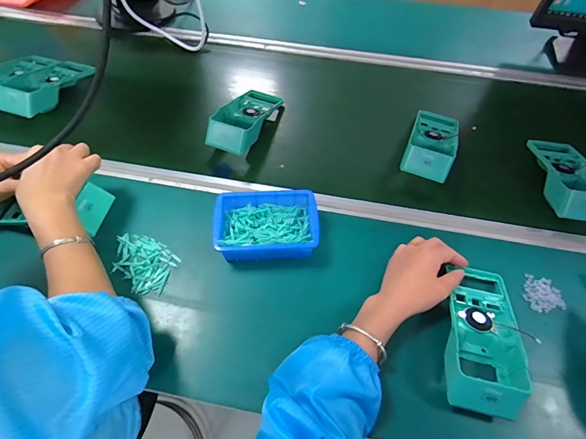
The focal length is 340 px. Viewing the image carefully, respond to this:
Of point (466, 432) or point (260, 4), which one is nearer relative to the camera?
point (466, 432)

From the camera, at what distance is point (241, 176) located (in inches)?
23.97

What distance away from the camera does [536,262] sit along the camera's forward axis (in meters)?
0.50

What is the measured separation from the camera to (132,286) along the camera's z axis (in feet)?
1.59

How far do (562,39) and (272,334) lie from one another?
0.98 meters

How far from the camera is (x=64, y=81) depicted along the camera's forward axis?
683 mm

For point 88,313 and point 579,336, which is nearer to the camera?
point 88,313

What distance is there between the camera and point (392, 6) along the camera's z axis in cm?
102.7

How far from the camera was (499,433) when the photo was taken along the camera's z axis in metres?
0.39

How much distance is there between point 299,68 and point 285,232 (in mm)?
538

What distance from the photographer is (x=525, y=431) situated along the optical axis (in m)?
0.39

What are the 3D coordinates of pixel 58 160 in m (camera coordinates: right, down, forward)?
(-0.309, -0.078, 0.446)

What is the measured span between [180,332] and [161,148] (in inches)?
22.95

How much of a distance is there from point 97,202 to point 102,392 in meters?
0.29

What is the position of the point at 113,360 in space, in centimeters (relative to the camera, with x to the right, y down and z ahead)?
(-17.6, 13.9, 33.4)

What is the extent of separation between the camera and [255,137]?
635mm

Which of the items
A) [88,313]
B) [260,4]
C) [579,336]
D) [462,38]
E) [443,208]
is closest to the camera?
[88,313]

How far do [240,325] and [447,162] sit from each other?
0.42m

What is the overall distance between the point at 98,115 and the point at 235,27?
921 mm

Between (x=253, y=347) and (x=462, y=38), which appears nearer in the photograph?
(x=253, y=347)

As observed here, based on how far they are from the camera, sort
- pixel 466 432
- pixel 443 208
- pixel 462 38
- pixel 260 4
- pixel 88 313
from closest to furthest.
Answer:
pixel 88 313 → pixel 466 432 → pixel 443 208 → pixel 462 38 → pixel 260 4

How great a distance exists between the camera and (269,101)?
2.254ft

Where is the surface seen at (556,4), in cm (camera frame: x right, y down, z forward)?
(58.0, -47.5, 74.6)
